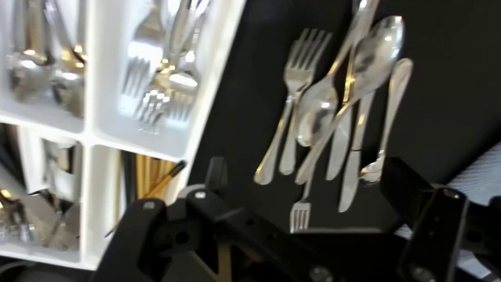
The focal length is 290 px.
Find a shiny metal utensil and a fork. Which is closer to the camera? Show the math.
Shiny metal utensil: pixel (371, 171), depth ≈ 35.0 cm
Fork: pixel (145, 52), depth ≈ 25.4 cm
Comparison: 25.4 < 35.0
Answer: fork
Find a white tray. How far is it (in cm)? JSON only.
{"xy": [107, 132], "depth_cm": 27.2}
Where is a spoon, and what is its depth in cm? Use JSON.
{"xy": [378, 48], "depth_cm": 25.4}
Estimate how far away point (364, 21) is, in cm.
25.1
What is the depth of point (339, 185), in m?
0.36
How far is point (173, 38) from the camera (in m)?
0.25
